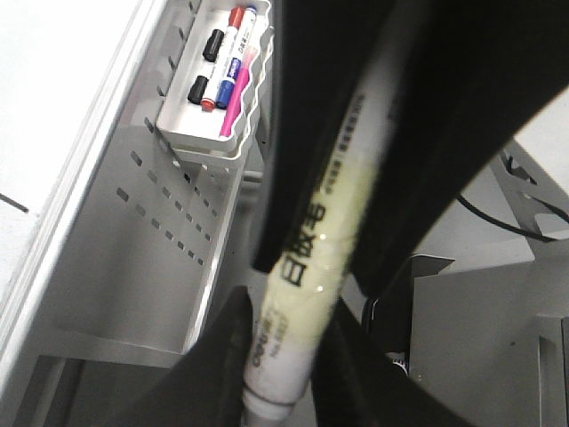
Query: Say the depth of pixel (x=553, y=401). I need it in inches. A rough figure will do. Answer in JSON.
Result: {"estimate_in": 18}
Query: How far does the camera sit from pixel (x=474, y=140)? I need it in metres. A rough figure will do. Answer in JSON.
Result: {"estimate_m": 0.08}
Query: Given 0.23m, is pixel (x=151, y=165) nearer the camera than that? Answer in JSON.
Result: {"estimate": false}
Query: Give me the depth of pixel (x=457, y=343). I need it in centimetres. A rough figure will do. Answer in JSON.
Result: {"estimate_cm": 68}
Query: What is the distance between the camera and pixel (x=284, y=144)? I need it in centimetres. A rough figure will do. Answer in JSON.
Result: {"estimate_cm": 8}
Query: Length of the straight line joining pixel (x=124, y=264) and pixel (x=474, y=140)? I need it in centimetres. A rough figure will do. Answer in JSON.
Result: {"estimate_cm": 42}
